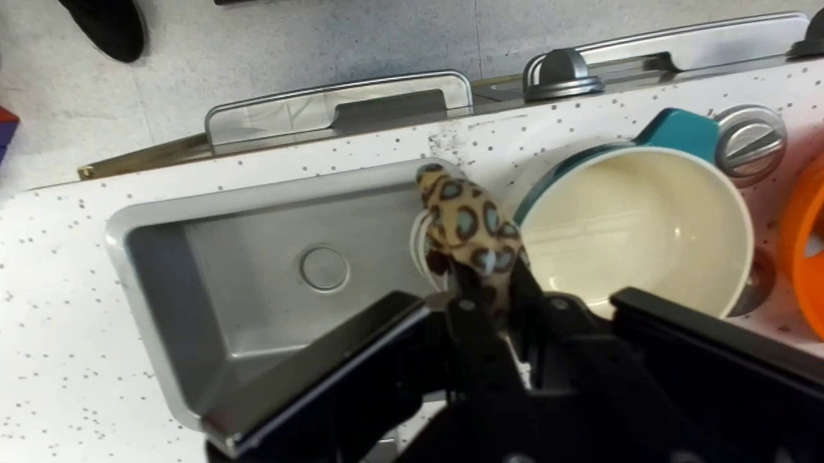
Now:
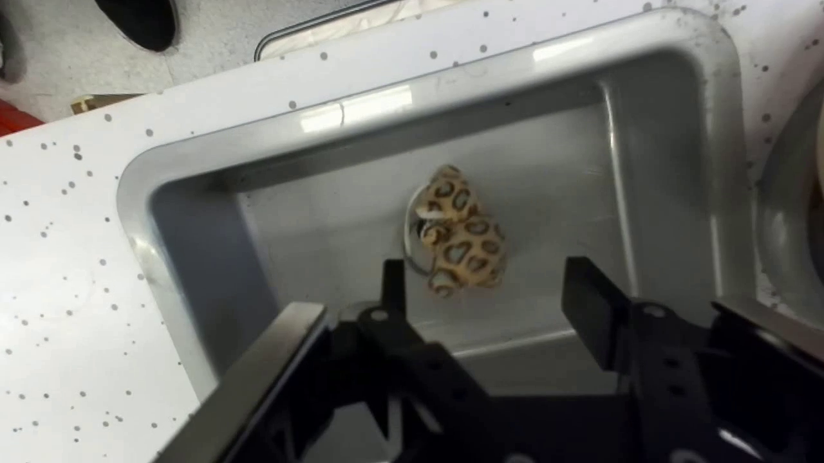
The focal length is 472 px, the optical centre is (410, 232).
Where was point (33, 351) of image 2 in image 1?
[38, 325]
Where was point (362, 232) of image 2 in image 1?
[273, 256]
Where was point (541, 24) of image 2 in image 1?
[367, 158]
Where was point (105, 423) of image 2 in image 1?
[84, 376]
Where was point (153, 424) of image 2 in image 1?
[118, 378]
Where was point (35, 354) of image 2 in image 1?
[39, 327]
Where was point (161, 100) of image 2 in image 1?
[138, 178]
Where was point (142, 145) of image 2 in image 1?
[124, 203]
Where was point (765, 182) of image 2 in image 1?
hidden
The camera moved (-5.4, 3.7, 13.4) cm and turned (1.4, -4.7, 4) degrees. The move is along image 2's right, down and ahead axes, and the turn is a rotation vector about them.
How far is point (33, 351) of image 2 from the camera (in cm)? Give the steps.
Same point in image 1: (38, 325)
Lens distortion: small
With the camera's turn undone = (38, 325) rotated by (-1.4, 4.7, -4) degrees = (102, 354)
Disparity in x = 102 - 33 = 69 px
Pixels from centre = 102 - 410 = -308 px
Depth = (focal length · move right - pixels from centre · move ahead) / disparity = (472 · (-5.4) - (-308) · 13.4) / 69 = (-2548.8 - (-4127.2)) / 69 = 1578.4 / 69 = 22.9 cm
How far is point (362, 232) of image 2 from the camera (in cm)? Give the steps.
Same point in image 1: (273, 256)
Lens distortion: small
With the camera's turn undone = (273, 256) rotated by (-1.4, 4.7, -4) degrees = (316, 275)
Disparity in x = 316 - 362 = -46 px
Pixels from centre = 316 - 410 = -94 px
Depth = (focal length · move right - pixels from centre · move ahead) / disparity = (472 · (-5.4) - (-94) · 13.4) / (-46) = (-2548.8 - (-1259.6)) / (-46) = -1289.2 / (-46) = 28.0 cm
